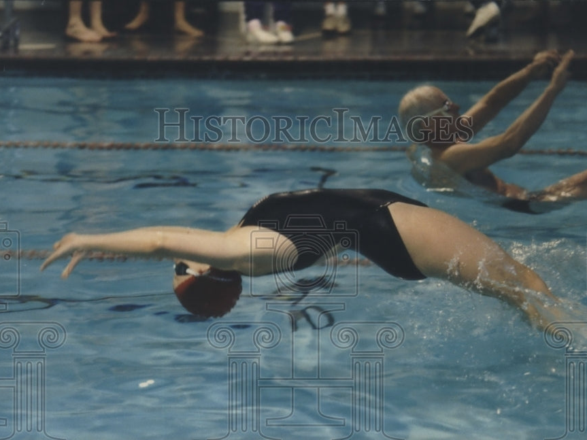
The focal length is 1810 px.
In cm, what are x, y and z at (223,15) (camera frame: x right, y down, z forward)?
(-83, -243, 2152)

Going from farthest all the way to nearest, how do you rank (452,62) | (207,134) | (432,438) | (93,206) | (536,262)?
(452,62) → (207,134) → (93,206) → (536,262) → (432,438)

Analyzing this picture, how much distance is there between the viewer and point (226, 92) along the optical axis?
15035mm

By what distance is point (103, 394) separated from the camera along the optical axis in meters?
6.18

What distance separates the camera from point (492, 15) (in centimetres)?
1705

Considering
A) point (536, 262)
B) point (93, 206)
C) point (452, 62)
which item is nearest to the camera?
point (536, 262)

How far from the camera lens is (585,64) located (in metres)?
15.5

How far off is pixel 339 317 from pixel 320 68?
27.7 ft

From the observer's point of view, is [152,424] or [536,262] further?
[536,262]

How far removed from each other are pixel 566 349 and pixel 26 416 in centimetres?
185

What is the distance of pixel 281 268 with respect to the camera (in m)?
5.88

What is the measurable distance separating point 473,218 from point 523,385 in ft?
9.00

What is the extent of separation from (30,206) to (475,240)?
4179 mm

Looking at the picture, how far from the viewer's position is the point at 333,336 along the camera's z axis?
6.93m

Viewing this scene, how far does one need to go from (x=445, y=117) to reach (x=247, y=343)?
5.51ft

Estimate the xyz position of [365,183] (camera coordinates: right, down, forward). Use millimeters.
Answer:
(414, -211, 10388)

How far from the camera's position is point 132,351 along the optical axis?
6.75 m

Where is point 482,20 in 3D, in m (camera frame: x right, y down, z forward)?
(1.79, -1.89, 17.10)

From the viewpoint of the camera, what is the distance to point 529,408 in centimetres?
597

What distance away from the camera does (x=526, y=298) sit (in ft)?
19.1

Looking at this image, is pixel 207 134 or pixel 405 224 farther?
pixel 207 134

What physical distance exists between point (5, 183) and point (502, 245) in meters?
3.35
